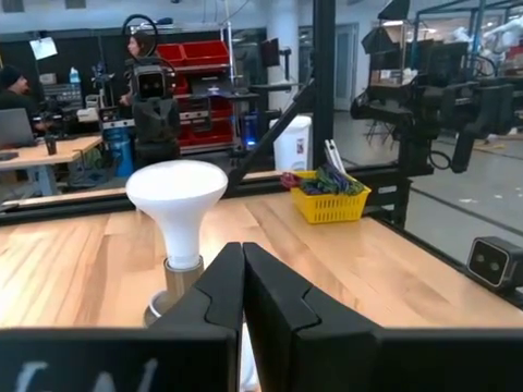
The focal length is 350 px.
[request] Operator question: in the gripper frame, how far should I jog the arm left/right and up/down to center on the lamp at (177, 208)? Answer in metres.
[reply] You'd move 0.040 metres left and 0.053 metres down.
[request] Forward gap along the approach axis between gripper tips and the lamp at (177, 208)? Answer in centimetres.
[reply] 17.8 centimetres in the pointing direction.
